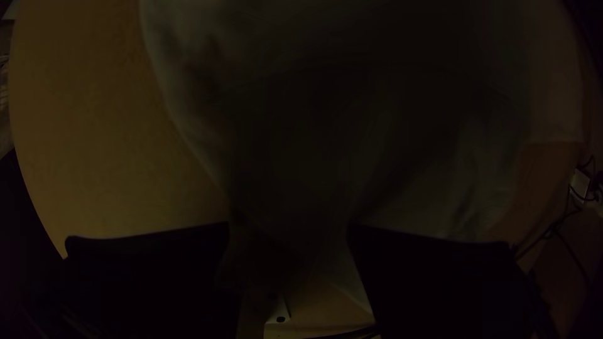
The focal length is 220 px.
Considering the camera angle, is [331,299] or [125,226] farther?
[331,299]

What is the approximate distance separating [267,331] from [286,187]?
158mm

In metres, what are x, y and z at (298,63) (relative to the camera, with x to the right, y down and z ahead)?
(0.005, -0.047, 0.085)

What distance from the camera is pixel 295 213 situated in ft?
0.376

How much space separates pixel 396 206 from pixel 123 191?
16.8cm

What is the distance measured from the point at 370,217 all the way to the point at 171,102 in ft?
0.400

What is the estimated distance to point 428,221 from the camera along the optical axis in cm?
11.6

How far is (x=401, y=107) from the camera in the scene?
0.301ft

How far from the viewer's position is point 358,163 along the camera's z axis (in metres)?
0.103

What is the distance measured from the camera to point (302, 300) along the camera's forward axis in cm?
14.6

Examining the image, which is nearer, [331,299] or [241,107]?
[241,107]

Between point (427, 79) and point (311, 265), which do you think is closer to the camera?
point (427, 79)

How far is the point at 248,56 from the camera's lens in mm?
83

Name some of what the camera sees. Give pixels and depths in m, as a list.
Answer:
- shirt (440,156): 0.101 m

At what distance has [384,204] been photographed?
0.112 metres

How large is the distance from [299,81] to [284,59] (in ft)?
0.040

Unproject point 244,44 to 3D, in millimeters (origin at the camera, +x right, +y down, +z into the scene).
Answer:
(-19, -55, 80)

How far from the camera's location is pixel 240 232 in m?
0.120
